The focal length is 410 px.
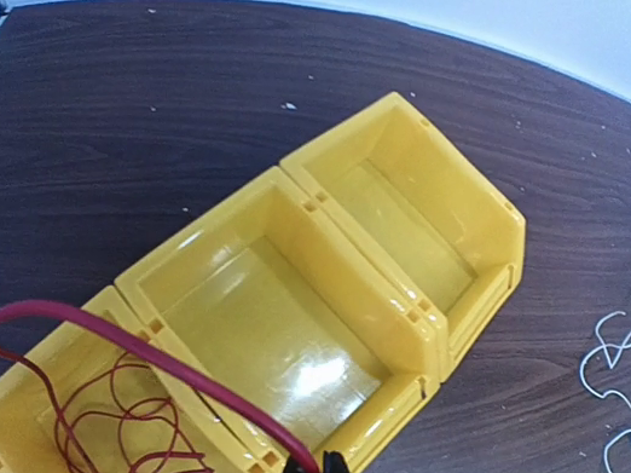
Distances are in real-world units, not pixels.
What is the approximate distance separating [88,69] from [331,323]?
341mm

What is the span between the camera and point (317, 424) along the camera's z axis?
0.260 m

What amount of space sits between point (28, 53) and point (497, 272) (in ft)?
1.694

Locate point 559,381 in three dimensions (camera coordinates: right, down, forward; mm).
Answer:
(227, 132, 314)

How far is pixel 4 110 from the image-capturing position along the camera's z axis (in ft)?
1.013

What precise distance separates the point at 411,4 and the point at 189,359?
50.5 centimetres

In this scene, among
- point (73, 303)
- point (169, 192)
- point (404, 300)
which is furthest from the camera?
point (169, 192)

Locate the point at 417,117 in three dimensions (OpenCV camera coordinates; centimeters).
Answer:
(7.7, -8.9, 29.1)

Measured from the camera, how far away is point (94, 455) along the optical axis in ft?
0.712

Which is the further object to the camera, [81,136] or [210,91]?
[210,91]

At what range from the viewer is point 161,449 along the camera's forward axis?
0.756ft

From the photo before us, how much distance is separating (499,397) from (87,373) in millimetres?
318

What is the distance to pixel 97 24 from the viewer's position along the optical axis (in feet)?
1.229

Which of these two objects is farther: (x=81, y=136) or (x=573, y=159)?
(x=573, y=159)

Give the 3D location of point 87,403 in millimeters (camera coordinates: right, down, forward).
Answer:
(-155, 112, 230)

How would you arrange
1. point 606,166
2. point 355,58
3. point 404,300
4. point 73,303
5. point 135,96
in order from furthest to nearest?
1. point 606,166
2. point 355,58
3. point 135,96
4. point 73,303
5. point 404,300

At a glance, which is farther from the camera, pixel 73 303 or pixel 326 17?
pixel 326 17

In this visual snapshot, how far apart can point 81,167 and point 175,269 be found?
0.160 m

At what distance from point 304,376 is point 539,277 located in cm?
24.9

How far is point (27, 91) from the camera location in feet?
1.058

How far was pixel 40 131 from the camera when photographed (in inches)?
12.14

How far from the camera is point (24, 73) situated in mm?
331

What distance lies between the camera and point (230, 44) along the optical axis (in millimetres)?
393
